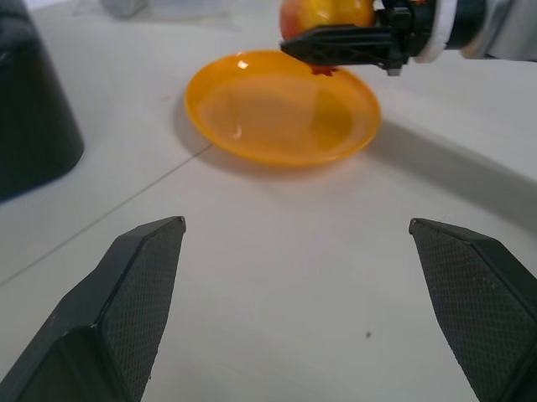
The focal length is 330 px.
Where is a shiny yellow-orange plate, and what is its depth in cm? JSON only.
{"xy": [258, 104], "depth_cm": 35.3}
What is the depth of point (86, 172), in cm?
28.1
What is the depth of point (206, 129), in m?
0.303
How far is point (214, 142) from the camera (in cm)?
29.0
